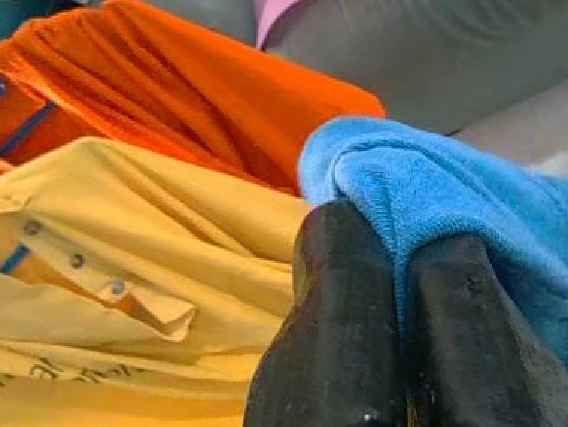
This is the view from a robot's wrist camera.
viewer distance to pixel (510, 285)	9 cm
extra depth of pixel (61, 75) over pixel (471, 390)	53 cm
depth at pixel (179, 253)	56 cm
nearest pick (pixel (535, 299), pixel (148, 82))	pixel (535, 299)
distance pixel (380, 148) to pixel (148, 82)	53 cm
